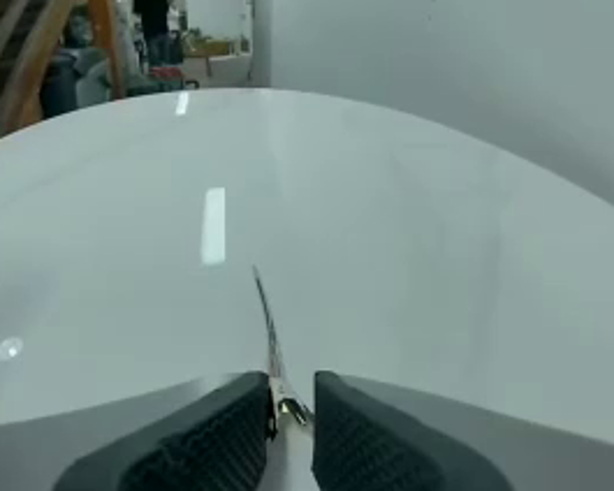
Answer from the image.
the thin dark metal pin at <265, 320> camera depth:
15.6 centimetres
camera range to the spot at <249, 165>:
28.4 centimetres
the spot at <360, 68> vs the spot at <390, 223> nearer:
The spot at <390, 223>
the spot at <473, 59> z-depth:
41.2 centimetres
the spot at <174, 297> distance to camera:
16.4 centimetres
